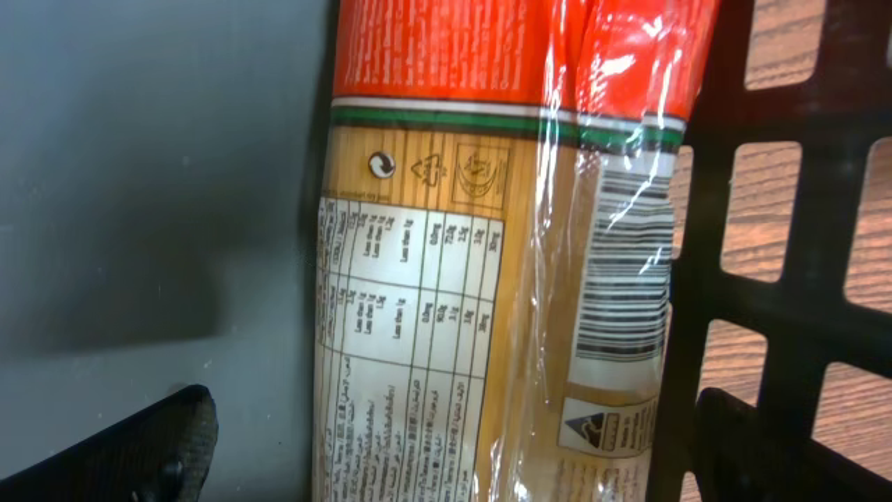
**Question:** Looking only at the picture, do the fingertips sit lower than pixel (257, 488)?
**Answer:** no

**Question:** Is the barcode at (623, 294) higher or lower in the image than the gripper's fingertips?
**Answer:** higher

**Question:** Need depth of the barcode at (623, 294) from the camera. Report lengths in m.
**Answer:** about 0.082 m

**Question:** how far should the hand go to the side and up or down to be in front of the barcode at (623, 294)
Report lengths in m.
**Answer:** 0.033 m to the right, 0.029 m up

